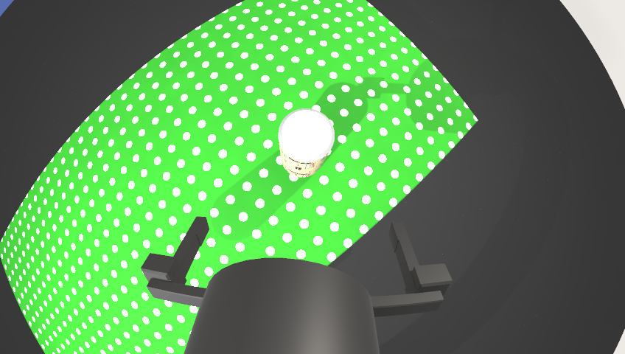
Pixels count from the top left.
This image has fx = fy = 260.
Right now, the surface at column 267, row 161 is 27.9 cm from the gripper tips.
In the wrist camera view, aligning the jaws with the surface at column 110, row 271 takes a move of 36.4 cm to the left and 22.8 cm down.
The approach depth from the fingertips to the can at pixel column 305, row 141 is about 16.4 cm.
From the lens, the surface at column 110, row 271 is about 34.9 cm away.
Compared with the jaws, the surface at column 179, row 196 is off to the left.
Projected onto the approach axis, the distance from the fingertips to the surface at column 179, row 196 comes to 20.7 cm.
